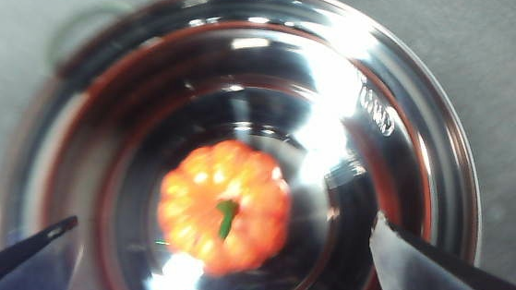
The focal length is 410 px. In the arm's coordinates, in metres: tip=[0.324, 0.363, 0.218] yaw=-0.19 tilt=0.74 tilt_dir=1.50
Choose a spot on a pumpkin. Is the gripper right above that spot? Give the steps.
Pumpkin: at (224, 206)
Where the gripper would land: (252, 273)
Offset right in the picture: about -0.009 m
Offset up in the picture: about 0.027 m
Picture right, in the arm's axes = (cos(yaw), sin(yaw)) = (cos(-0.19), sin(-0.19)) = (0.982, -0.189)
Picture up, in the arm's axes = (-sin(yaw), cos(yaw)) = (0.189, 0.982)
Move = offset right * picture right + offset up * picture up = -0.009 * (0.982, -0.189) + 0.027 * (0.189, 0.982) = (-0.004, 0.028) m
Target = tip + move = (0.324, 0.363) + (-0.004, 0.028) = (0.320, 0.391) m
Distance to move = sqrt((-0.004)^2 + 0.028^2) = 0.028 m
Lined up (within 0.02 m)? 0.028 >= 0.02, so no
